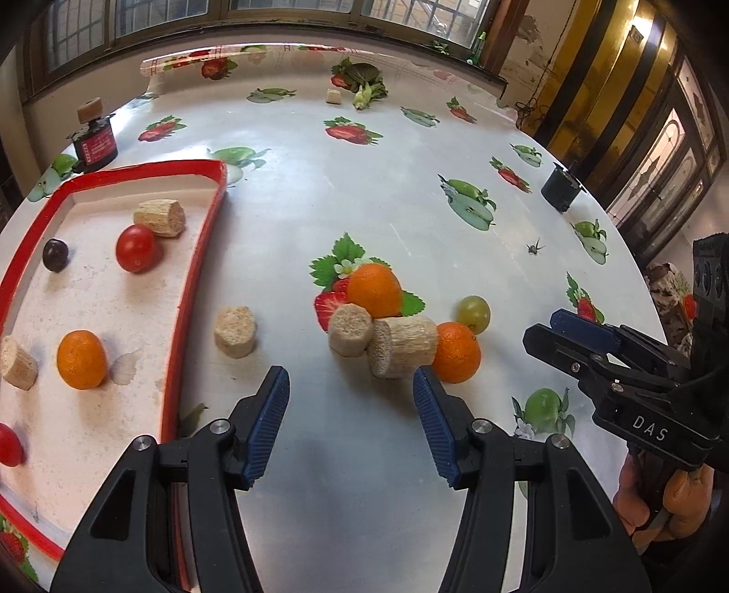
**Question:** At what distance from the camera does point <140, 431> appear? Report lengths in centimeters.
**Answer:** 10.8 centimeters

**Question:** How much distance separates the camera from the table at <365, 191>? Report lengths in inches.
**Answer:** 9.7 inches

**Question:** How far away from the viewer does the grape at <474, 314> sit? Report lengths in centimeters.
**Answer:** 17.1 centimeters

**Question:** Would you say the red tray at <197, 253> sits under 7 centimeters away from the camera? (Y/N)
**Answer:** N

